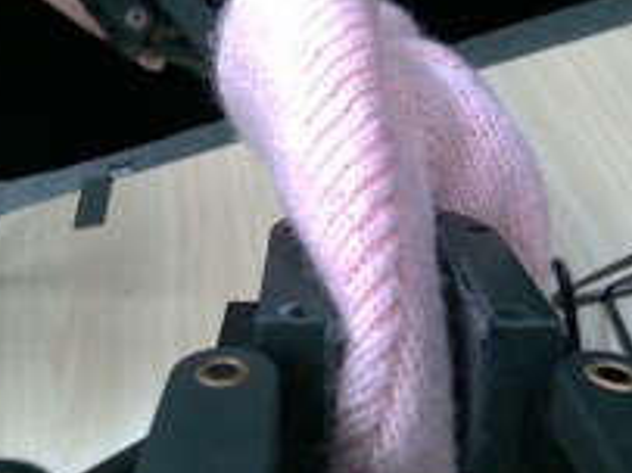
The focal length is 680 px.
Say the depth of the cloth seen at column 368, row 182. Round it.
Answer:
Depth: 0.08 m.
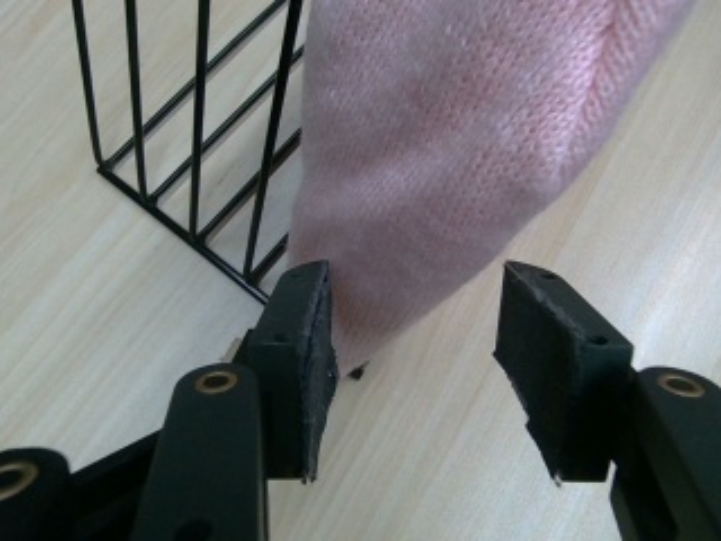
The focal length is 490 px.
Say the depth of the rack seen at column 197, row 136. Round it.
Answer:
Depth: 0.18 m.
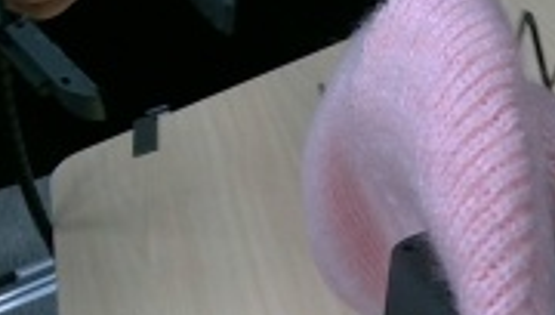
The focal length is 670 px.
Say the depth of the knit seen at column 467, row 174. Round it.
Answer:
Depth: 0.08 m.
